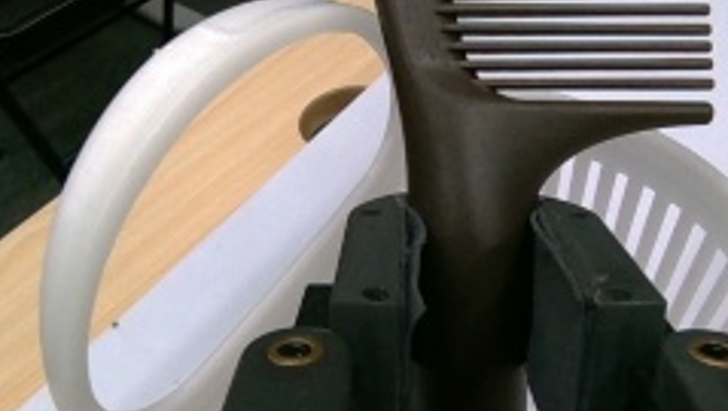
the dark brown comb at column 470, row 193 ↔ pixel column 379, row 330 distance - 3.0 cm.
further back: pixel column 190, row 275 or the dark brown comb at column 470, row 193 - Pixel column 190, row 275.
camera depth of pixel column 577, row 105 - 9.9 cm.
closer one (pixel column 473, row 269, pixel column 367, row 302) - Pixel column 367, row 302.
